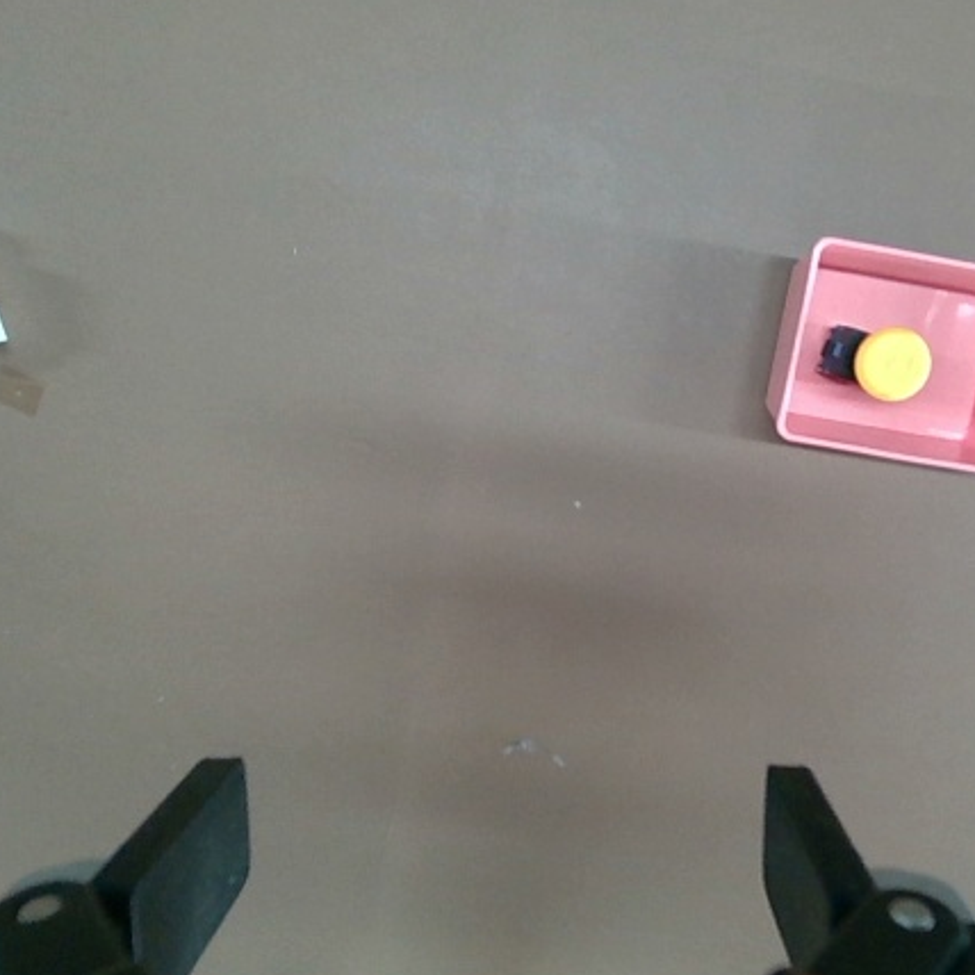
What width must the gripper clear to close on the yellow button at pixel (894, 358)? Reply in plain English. I'd estimate 3.9cm.
